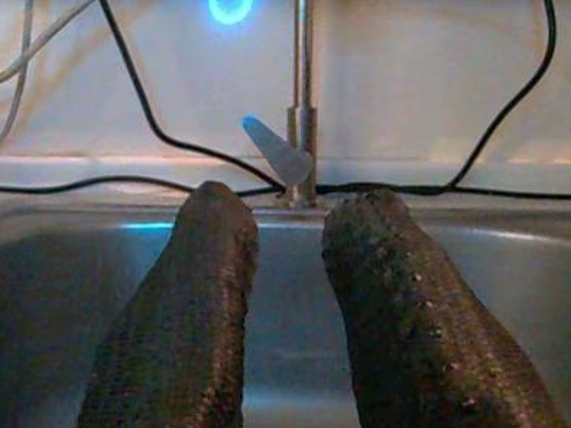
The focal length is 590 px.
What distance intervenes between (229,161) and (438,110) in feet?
0.671

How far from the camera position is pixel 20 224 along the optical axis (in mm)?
437

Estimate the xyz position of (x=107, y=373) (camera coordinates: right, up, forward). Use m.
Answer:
(-0.019, -0.017, 0.062)

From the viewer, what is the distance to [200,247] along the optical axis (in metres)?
0.077

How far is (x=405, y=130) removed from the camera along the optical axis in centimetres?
55.3

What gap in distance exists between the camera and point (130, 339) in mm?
64

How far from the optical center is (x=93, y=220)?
458mm

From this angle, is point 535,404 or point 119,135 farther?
point 119,135

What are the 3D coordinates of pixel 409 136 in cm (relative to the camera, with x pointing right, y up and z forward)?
(11.7, 7.4, 55.5)

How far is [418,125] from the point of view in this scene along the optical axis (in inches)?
21.73

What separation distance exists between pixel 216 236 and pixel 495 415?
41mm

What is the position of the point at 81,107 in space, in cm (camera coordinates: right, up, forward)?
(-19.3, 10.1, 53.2)

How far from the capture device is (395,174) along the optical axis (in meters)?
0.553

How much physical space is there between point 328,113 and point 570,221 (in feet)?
0.736

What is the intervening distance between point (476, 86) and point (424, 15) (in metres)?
0.082

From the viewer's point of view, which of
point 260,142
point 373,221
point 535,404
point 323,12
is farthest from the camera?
point 323,12

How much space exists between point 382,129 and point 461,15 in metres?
0.126

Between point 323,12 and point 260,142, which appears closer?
point 260,142

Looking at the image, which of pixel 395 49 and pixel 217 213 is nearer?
pixel 217 213

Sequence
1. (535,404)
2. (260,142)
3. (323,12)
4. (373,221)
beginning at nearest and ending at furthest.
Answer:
(535,404) → (373,221) → (260,142) → (323,12)

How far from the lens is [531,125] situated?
0.556m

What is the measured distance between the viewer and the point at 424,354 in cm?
6.7
